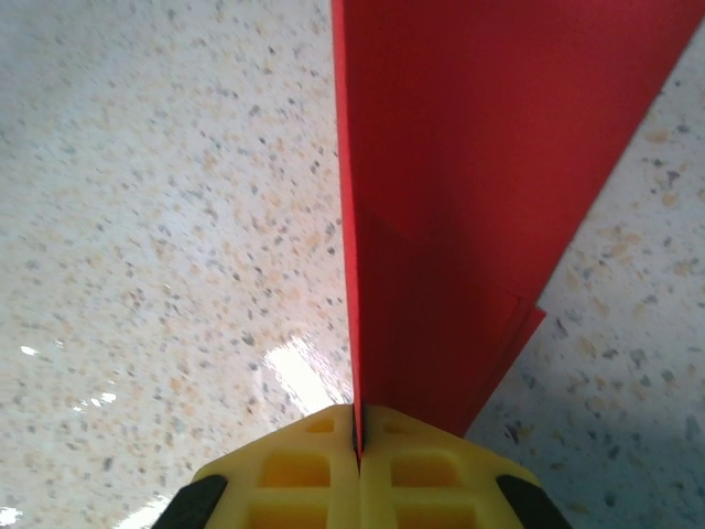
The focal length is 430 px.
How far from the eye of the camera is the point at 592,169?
0.097 meters

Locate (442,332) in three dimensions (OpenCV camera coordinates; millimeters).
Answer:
(21, 15, 104)

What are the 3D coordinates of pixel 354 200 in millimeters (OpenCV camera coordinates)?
(0, -19, 118)

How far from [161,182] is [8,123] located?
0.132 m

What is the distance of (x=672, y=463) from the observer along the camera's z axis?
3.25 inches

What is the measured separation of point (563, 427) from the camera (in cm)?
9.2

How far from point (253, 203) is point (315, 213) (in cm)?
2.4

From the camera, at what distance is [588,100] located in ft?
0.323

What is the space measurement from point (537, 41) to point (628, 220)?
0.050 m

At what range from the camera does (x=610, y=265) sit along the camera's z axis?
0.305ft

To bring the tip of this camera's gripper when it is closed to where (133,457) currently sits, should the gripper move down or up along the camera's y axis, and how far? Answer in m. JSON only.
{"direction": "down", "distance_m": 0.029}

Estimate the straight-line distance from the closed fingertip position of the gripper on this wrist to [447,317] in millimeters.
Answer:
33

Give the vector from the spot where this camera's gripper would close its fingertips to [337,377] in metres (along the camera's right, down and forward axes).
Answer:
(-0.006, -0.005, 0.024)

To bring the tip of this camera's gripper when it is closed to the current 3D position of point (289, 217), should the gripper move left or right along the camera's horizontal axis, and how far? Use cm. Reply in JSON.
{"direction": "left", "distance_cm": 2.1}

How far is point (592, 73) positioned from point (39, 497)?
0.228 metres

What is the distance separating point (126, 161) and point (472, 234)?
144 millimetres

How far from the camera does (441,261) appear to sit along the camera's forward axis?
0.349ft

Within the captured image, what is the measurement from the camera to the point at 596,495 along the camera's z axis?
0.285 feet

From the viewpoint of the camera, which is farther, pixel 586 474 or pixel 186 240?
pixel 186 240

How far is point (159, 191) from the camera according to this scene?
0.162 m

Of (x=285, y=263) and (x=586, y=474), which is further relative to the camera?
(x=285, y=263)

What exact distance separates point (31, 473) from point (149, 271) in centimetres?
9.4

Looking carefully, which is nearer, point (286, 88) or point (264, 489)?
point (264, 489)

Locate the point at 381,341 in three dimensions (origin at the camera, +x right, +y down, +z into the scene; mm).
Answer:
(7, 18, 107)

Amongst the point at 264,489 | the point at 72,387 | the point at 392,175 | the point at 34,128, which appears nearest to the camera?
the point at 264,489

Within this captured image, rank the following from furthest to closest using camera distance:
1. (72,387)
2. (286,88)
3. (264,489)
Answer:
(72,387), (286,88), (264,489)

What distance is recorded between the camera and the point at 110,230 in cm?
17.0
